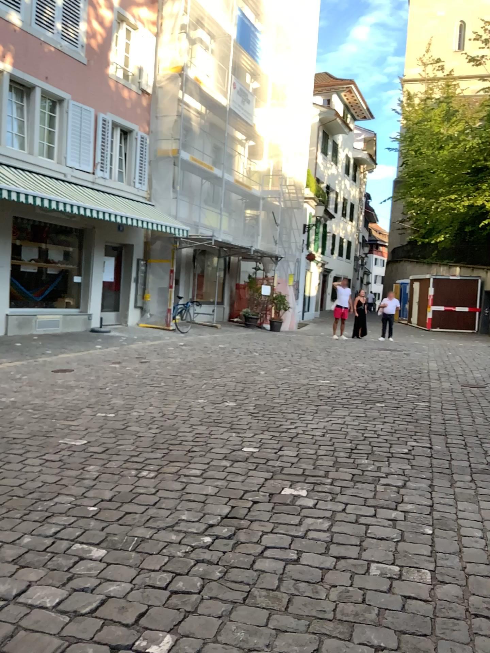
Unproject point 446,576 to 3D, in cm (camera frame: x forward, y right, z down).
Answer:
(231, 86, 109)

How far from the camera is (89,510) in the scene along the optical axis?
9.67 feet

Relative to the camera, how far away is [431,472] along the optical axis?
359 centimetres

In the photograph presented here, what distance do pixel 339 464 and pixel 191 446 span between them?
1.10 m

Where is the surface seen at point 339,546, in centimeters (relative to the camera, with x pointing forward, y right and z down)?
(257, 45, 106)

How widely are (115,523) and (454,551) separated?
1.65 m

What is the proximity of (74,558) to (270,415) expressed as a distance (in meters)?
2.74

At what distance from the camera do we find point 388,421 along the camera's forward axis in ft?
15.8

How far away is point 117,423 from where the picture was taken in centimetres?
471

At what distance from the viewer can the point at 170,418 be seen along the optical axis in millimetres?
4895

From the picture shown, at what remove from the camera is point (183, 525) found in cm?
277

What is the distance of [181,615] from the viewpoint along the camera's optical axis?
206cm

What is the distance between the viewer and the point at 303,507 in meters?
3.01

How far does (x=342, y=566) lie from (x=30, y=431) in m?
3.01

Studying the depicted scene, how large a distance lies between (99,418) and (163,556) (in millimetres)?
2598

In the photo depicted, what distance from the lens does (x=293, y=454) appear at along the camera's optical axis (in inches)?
154

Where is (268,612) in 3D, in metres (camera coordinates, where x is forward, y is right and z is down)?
(2.07, 0.09, 1.11)
